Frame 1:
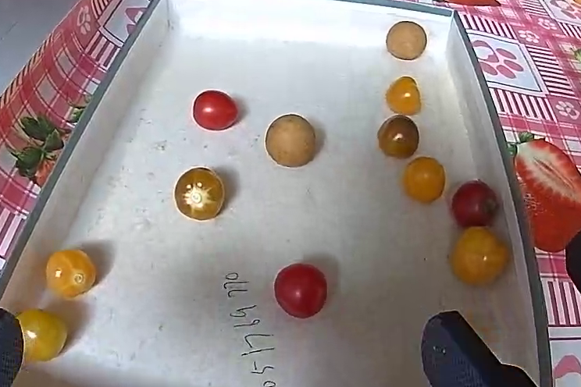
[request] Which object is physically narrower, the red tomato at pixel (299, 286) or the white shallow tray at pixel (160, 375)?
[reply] red tomato
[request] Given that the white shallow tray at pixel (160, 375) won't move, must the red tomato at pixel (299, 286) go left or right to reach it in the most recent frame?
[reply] left
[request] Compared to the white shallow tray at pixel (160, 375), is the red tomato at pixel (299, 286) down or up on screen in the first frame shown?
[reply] up
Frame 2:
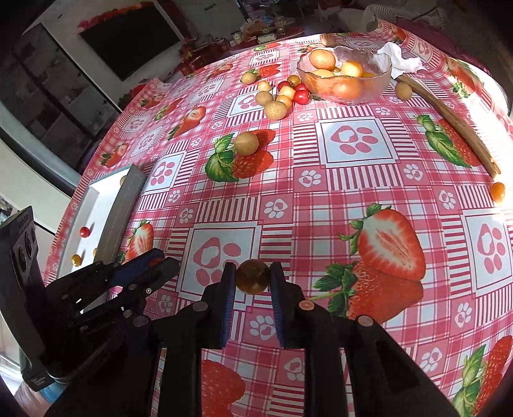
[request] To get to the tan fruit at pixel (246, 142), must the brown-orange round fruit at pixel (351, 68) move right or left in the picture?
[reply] left
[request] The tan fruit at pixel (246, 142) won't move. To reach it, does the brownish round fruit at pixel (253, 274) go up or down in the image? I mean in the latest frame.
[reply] up
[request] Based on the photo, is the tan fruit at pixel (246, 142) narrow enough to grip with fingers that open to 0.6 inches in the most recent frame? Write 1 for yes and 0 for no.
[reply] 0
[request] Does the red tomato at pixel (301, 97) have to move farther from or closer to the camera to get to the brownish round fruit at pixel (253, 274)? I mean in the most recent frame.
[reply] closer
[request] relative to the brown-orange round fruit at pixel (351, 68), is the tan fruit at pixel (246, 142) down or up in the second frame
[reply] down
